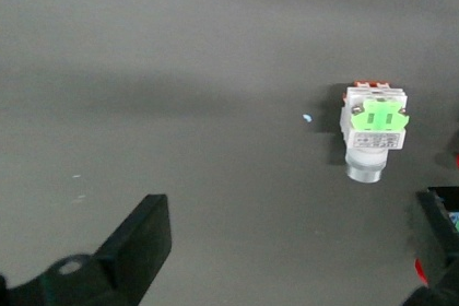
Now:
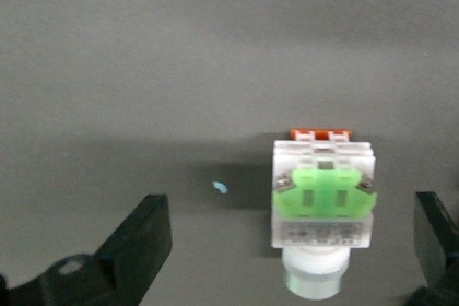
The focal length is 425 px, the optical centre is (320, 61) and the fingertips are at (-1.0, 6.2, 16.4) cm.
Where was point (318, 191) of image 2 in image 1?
[377, 114]
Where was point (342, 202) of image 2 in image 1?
[389, 121]
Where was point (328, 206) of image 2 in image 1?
[381, 123]
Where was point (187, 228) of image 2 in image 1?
[282, 145]
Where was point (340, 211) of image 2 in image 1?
[387, 126]
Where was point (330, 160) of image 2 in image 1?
[382, 97]
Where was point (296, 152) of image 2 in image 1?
[362, 93]
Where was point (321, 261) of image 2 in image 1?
[372, 158]
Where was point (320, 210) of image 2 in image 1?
[377, 125]
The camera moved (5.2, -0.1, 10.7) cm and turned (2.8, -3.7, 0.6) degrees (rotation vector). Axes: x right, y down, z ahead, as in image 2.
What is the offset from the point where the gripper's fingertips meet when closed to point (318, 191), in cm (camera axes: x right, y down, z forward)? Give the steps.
In image 1: (377, 114)
Lens distortion: small
Corrected for the turn = (377, 114) rotated by (-2.8, 3.7, -0.6) degrees = (406, 135)
Shift in x = 406 - 318 = 88 px
Pixels from centre = 406 - 320 = 86 px
Depth = (focal length * move right - pixels from centre * move ahead) / shift = (425 * 5.2 - 86 * 10.7) / 88 = (2210 - 920.2) / 88 = 1289.8 / 88 = 14.7 cm
Right of the camera = (x - centre x) * depth / focal length = (318 - 320) * 14.7 / 425 = -0.1 cm
Down from the camera = (y - centre y) * depth / focal length = (191 - 61) * 14.7 / 425 = 4.5 cm
Offset = (right, down, depth) - fingertips = (-0.1, 4.5, 14.7) - (-1.0, 6.2, 16.4) = (0.9, -1.7, -1.7) cm
Would closing now pinch that exact spot? no
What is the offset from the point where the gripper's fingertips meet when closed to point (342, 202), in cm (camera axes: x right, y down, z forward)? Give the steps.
In image 1: (389, 121)
Lens distortion: small
Corrected for the turn = (389, 121) rotated by (-2.8, 3.7, -0.6) degrees = (419, 142)
Shift in x = 419 - 342 = 77 px
Pixels from centre = 419 - 320 = 99 px
Depth = (focal length * move right - pixels from centre * move ahead) / shift = (425 * 5.2 - 99 * 10.7) / 77 = (2210 - 1059.3) / 77 = 1150.7 / 77 = 14.9 cm
Right of the camera = (x - centre x) * depth / focal length = (342 - 320) * 14.9 / 425 = 0.8 cm
Down from the camera = (y - centre y) * depth / focal length = (202 - 61) * 14.9 / 425 = 4.9 cm
Offset = (right, down, depth) - fingertips = (0.8, 4.9, 14.9) - (-1.0, 6.2, 16.4) = (1.8, -1.3, -1.5) cm
Would closing now pinch that exact spot? maybe
